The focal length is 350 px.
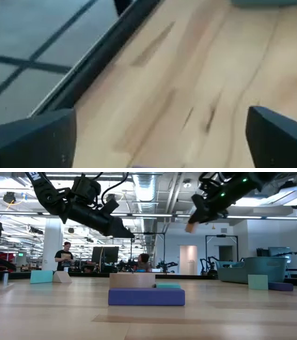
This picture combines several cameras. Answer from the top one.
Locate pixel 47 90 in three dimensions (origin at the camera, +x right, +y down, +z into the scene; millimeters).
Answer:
(-551, 34, 1858)

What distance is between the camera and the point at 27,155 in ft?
0.239

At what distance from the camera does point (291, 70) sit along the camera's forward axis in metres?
0.346

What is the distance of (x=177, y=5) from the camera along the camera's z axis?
50.0 centimetres

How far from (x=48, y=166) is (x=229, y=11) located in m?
0.413

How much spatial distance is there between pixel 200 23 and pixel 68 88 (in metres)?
0.190

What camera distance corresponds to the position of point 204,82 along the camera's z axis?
36.2cm

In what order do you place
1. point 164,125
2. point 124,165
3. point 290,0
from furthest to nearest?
point 290,0, point 164,125, point 124,165

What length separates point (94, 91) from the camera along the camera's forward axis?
38.8cm

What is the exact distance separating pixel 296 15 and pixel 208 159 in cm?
23.0

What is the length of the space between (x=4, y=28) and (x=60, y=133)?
279.0 cm

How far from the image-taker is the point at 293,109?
30.9cm

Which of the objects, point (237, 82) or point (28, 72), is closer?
point (237, 82)

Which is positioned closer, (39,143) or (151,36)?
(39,143)

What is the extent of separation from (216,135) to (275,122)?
21.7cm

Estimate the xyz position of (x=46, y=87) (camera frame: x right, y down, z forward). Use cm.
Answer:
(-56.2, 1.7, 187.5)

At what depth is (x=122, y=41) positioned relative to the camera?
0.449m

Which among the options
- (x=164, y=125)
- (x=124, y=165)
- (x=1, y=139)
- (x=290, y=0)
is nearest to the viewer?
(x=1, y=139)

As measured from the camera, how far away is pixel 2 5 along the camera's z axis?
2.993 m

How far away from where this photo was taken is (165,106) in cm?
34.6

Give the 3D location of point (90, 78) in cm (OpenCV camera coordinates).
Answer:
(-6.8, -0.6, 39.8)

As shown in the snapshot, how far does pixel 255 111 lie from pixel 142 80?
0.932 feet

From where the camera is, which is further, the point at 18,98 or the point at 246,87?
the point at 18,98
